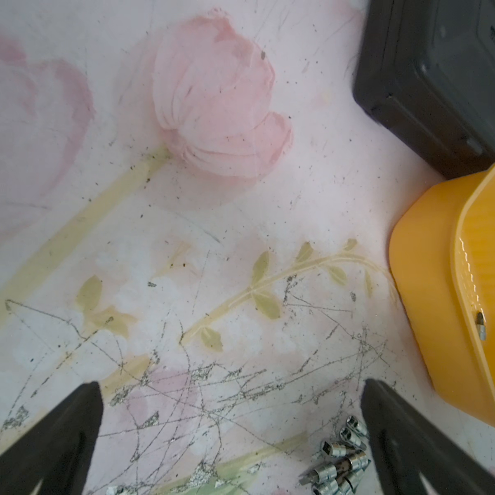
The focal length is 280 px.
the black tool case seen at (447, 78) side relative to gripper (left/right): Right.
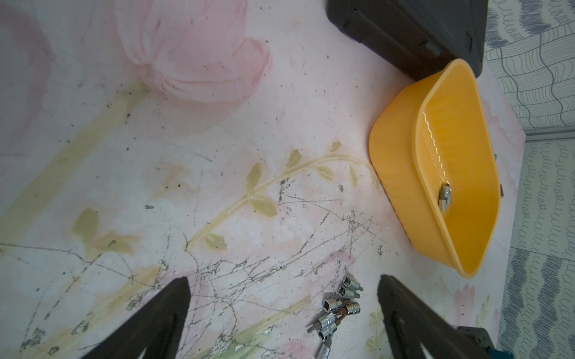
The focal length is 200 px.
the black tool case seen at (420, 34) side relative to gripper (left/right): Right.
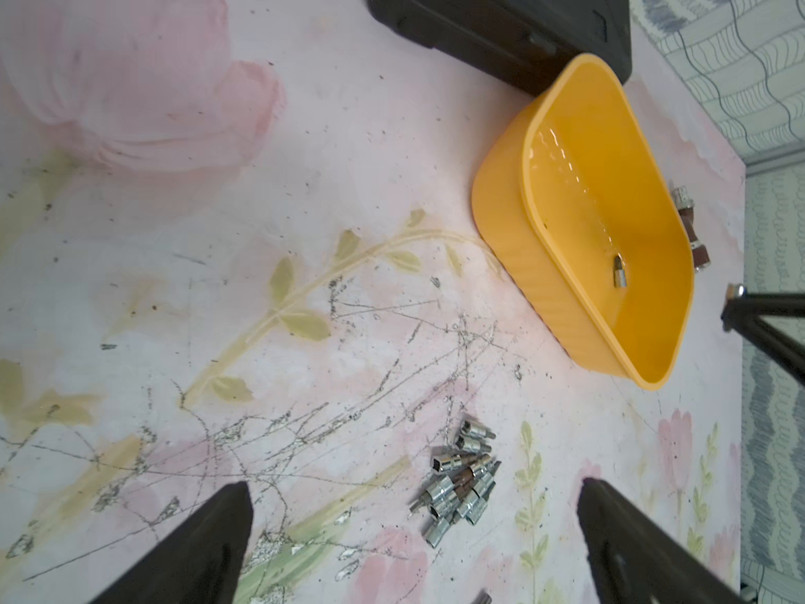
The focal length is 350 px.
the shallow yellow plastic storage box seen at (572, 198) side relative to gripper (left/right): Right.
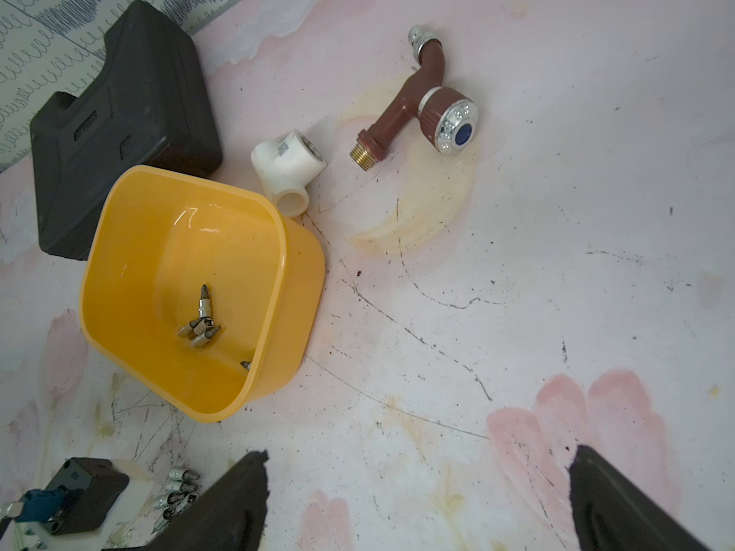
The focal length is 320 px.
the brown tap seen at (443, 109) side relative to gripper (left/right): Right.
